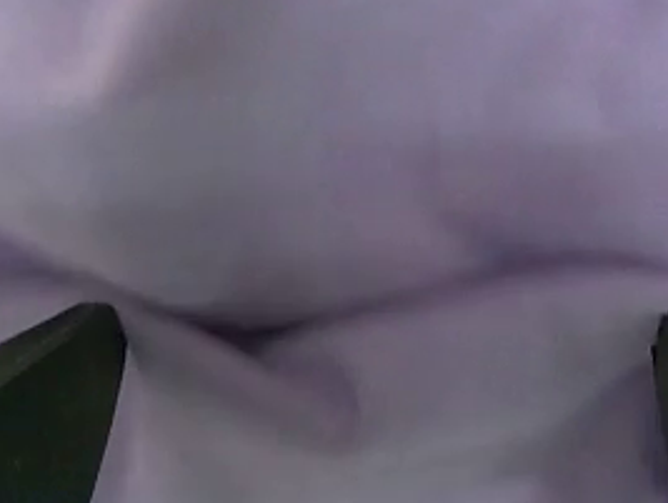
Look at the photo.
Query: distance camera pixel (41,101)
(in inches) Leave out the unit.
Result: 5.4
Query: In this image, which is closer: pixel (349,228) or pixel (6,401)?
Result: pixel (6,401)
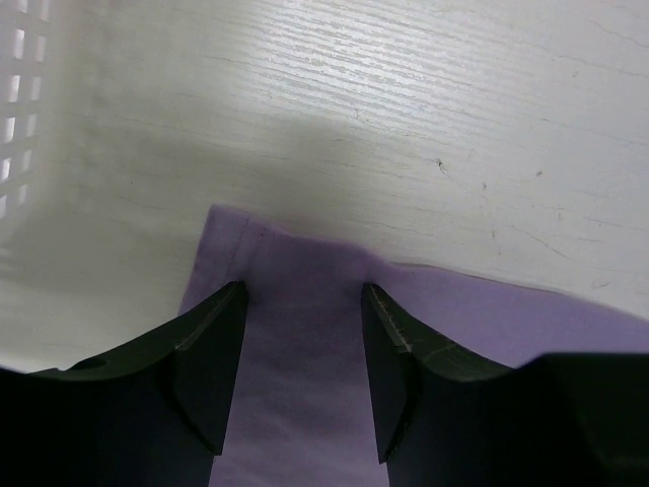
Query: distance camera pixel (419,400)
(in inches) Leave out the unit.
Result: 2.6
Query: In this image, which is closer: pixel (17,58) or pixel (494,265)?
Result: pixel (17,58)
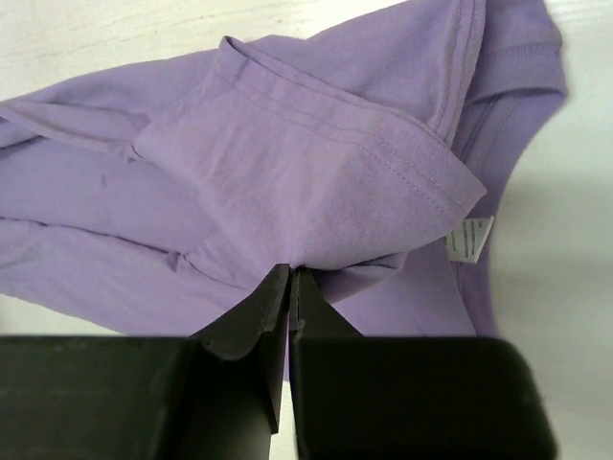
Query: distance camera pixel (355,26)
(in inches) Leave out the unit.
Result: 7.7
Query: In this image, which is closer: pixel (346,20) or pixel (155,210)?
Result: pixel (346,20)
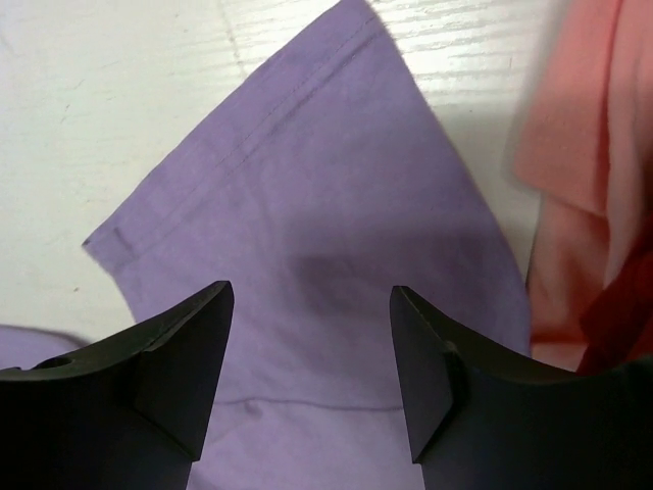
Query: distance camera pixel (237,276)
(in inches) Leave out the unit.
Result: 8.1
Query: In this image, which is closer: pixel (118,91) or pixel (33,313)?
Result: pixel (118,91)
